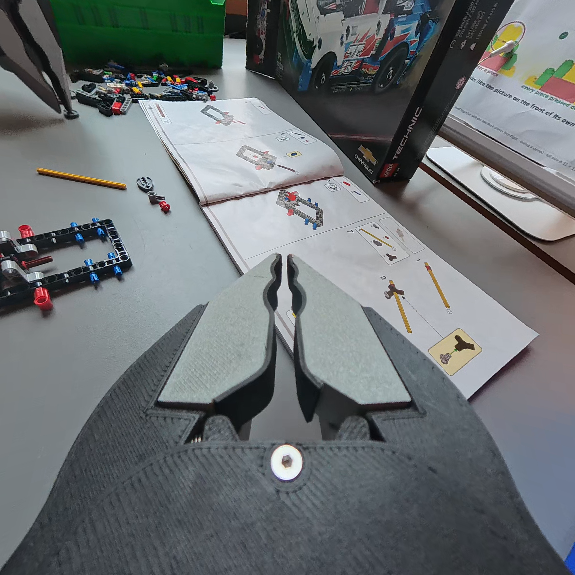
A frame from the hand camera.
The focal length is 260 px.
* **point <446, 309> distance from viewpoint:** 23.5 centimetres.
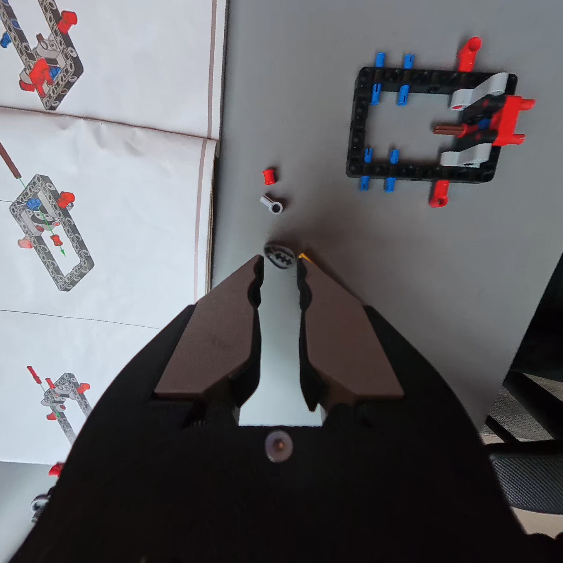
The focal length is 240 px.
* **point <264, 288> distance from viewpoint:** 16.8 centimetres.
